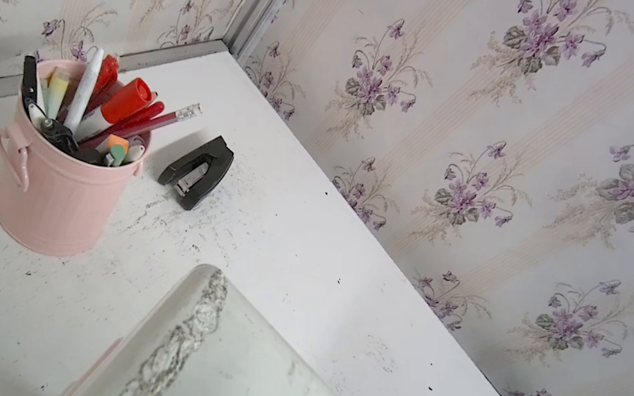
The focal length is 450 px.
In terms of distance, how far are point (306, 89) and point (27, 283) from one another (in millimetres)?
545

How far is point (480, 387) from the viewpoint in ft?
2.215

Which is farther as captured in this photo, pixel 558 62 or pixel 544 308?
pixel 544 308

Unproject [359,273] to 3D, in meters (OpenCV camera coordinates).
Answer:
(0.055, 0.100, 0.626)

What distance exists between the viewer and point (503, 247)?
71.9 cm

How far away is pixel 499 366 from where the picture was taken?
0.775 m

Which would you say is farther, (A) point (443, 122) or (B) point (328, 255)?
(A) point (443, 122)

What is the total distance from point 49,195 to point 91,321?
10.5 cm

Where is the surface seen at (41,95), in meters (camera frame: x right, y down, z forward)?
(-0.189, -0.066, 0.291)

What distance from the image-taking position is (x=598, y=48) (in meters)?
0.610

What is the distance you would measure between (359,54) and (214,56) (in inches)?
8.52

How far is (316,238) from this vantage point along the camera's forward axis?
0.602 m

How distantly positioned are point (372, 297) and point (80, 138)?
420 millimetres

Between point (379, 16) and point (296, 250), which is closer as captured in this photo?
point (296, 250)

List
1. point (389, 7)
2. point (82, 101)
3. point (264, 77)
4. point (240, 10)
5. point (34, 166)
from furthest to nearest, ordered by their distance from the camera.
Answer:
point (264, 77) > point (240, 10) > point (389, 7) > point (82, 101) > point (34, 166)

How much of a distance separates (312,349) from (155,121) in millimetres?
290

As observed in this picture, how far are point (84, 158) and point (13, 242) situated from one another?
11.3 cm

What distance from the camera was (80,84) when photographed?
32.2 cm

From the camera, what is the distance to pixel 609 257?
66.7 centimetres

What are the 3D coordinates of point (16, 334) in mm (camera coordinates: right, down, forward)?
(-224, 94, 294)

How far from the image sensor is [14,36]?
0.420m

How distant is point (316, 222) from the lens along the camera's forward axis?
622 mm

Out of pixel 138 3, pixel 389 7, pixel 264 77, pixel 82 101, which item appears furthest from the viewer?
pixel 264 77
